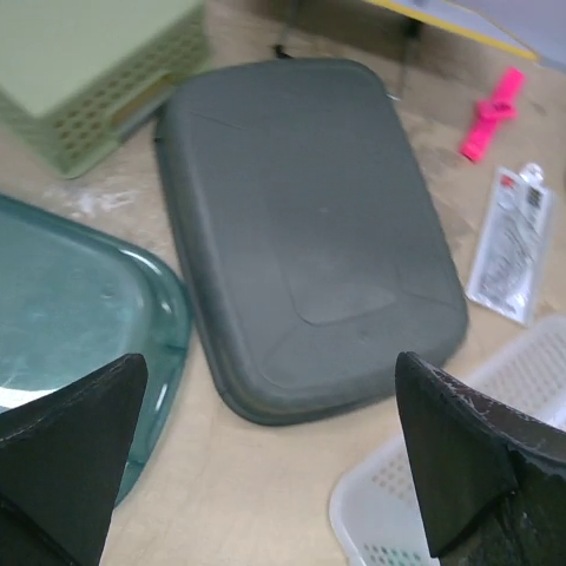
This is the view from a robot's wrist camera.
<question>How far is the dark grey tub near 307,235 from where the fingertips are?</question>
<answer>around 0.261 m</answer>
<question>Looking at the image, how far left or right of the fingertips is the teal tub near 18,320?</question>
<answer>left: 0.227 m</answer>
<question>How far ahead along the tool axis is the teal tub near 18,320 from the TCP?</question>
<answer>around 0.161 m</answer>
